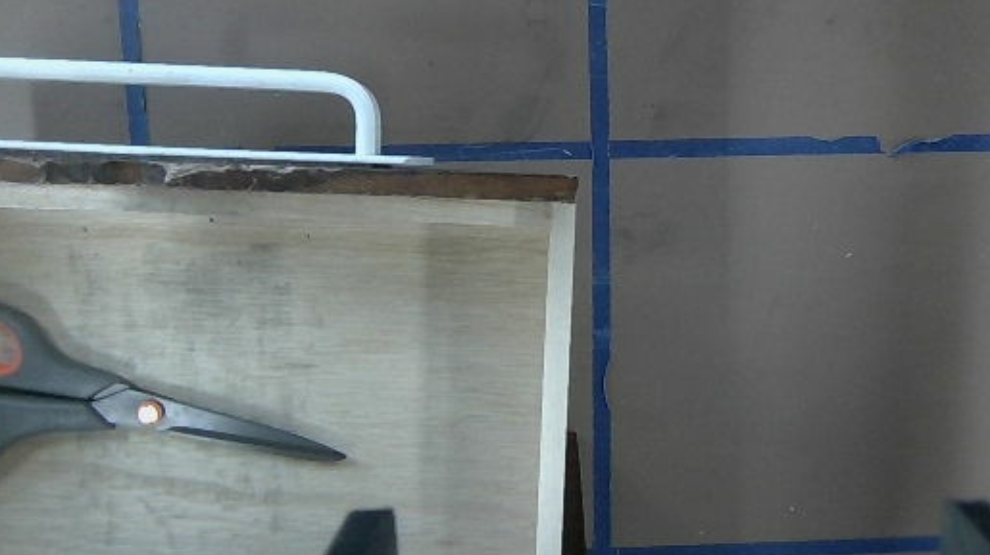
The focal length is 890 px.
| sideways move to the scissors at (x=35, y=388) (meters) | 0.24 left |
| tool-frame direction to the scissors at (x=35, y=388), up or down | down |
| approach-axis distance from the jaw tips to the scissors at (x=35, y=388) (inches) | 8 |
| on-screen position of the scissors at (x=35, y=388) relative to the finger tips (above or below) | above |
